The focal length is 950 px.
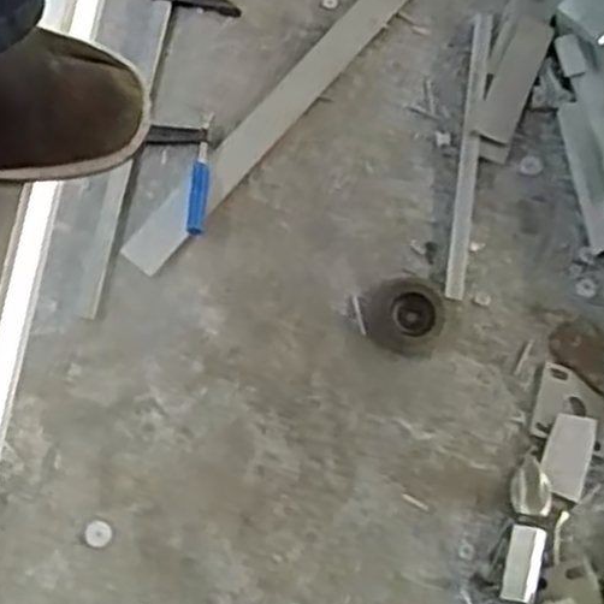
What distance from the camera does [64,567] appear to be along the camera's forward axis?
3.364 ft

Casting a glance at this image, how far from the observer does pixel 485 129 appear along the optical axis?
1273mm

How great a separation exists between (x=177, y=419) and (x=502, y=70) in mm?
661

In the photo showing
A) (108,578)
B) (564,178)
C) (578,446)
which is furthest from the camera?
(564,178)

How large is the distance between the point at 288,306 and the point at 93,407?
0.863 feet

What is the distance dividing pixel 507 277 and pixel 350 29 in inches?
16.01

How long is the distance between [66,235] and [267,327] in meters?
0.272

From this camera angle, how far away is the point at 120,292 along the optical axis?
3.737 feet

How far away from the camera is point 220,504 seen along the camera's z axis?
3.530ft

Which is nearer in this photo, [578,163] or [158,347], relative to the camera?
[158,347]

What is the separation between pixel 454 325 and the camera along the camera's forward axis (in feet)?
3.850

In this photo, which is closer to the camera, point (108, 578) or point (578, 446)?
point (108, 578)

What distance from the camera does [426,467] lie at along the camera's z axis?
3.674 ft

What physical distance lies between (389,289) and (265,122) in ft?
0.908

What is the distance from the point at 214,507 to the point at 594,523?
17.44 inches

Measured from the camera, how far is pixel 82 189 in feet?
3.812

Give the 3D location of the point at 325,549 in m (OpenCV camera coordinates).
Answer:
(0.026, 0.278, 1.079)

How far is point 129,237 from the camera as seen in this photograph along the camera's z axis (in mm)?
1171

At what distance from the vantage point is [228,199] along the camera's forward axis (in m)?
1.193

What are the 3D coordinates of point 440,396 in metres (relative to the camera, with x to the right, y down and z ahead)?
(0.166, 0.112, 1.143)

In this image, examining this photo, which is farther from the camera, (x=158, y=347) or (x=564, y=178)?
(x=564, y=178)

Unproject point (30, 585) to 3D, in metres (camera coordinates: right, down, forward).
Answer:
(-0.290, 0.303, 1.014)

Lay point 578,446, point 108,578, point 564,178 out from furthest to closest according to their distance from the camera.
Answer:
point 564,178, point 578,446, point 108,578
